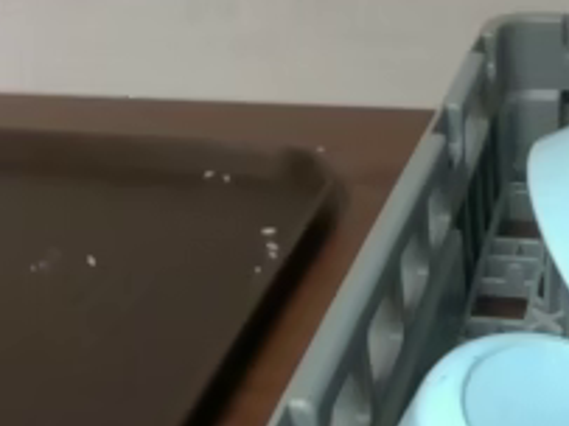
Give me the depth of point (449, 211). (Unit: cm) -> About 35.7 cm.
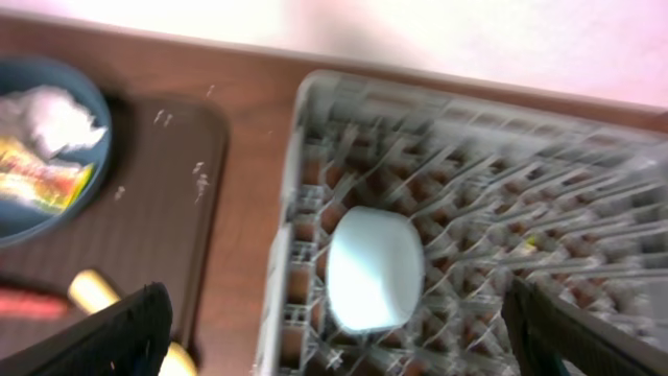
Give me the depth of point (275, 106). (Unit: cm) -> About 44.5 cm.
